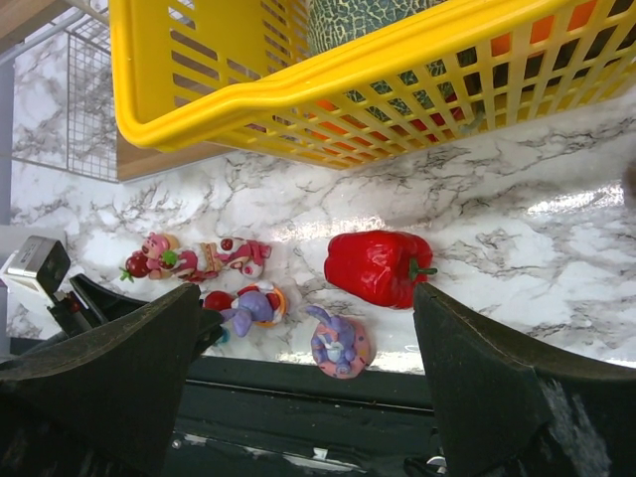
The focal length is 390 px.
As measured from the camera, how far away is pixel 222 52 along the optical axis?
286 millimetres

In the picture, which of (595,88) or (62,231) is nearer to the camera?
(595,88)

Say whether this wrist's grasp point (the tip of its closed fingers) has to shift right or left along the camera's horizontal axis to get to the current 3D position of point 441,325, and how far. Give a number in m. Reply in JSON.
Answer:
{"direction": "right", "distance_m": 0.041}

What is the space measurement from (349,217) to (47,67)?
25.99 inches

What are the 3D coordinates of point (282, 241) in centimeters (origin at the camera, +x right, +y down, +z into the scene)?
(-4.3, 0.2, 44.7)

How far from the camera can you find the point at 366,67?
0.488 feet

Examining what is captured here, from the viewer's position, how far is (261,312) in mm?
373

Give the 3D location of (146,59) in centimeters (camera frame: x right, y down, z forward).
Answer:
(-10.2, -10.7, 22.7)

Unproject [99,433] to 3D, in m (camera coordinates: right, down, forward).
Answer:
(-0.047, 0.041, 0.081)

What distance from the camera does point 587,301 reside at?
1.025ft

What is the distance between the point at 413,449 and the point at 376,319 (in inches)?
4.97

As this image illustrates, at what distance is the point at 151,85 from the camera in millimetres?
227

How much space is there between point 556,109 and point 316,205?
0.780 feet

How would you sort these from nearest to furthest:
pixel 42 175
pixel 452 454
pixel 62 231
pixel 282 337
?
1. pixel 452 454
2. pixel 282 337
3. pixel 62 231
4. pixel 42 175

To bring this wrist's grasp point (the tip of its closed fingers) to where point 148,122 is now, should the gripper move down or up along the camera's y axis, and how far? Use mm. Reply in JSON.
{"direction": "up", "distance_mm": 86}

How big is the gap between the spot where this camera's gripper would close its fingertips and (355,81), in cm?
8.4

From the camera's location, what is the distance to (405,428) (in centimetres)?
37.3

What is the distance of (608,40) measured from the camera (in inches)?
7.90

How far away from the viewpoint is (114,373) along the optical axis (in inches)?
3.43

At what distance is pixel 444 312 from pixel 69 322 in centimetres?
29.7

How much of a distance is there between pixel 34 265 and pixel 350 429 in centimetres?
32.7

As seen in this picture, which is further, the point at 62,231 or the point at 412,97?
the point at 62,231

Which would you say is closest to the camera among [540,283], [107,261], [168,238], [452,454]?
[452,454]

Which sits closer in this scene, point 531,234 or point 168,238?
point 531,234

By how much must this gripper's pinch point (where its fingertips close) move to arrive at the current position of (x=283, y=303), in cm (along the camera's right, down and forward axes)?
(-3.1, 4.3, 24.2)

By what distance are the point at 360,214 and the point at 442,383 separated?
0.302 metres

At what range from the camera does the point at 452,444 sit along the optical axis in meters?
0.104
